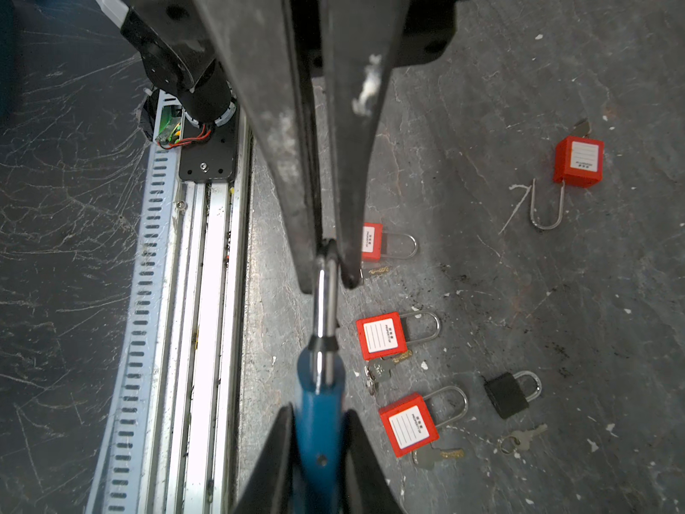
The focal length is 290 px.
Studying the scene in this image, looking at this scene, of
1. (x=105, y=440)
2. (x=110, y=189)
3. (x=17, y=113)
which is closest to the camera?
(x=105, y=440)

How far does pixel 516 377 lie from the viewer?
12.07 inches

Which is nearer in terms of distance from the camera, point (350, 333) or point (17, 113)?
point (350, 333)

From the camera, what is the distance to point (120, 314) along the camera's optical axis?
31.5cm

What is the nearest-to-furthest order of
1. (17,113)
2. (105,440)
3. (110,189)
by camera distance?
(105,440) < (110,189) < (17,113)

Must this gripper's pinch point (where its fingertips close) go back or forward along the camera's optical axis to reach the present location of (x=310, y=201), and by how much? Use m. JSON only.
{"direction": "back", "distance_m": 0.019}

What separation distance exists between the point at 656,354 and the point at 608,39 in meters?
0.362

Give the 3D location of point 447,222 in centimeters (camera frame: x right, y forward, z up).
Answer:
(11.9, 34.8, 3.8)

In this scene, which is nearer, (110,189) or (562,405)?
(562,405)

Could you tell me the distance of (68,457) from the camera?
0.283m

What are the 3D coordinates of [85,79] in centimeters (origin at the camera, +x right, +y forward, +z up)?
(-36.8, 38.3, 23.8)

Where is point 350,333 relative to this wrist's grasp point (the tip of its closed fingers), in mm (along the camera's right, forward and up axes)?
(17, 226, -28)

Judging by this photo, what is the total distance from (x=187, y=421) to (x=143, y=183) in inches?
10.83

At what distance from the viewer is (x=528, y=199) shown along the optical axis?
1.166ft

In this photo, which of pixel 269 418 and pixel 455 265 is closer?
pixel 269 418

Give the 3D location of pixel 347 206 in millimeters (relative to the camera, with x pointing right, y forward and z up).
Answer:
(1, 77, 12)

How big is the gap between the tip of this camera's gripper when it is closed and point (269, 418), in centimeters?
24.4

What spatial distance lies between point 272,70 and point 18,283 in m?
0.467

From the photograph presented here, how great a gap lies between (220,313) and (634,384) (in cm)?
43.5

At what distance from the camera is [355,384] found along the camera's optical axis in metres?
0.308

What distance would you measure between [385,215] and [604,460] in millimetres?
307

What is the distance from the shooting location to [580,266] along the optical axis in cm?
33.9

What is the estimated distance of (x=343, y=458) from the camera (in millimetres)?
76

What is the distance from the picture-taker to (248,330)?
31.8 centimetres

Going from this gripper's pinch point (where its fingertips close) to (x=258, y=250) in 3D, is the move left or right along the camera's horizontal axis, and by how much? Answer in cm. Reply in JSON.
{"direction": "left", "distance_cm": 9.2}

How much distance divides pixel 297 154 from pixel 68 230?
428 millimetres

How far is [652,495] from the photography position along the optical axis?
295mm
